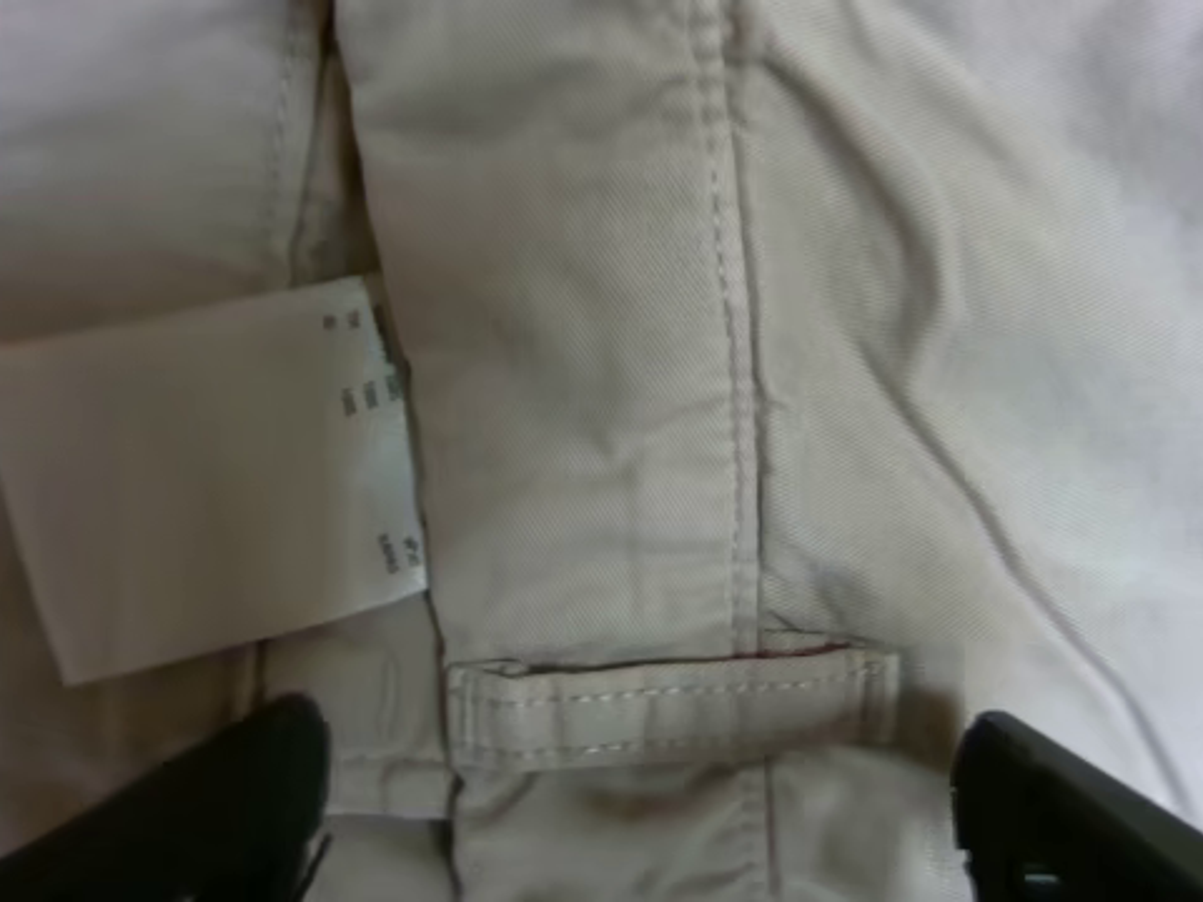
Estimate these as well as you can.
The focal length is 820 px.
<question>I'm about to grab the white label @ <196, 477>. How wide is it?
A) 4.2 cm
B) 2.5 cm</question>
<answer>A)</answer>
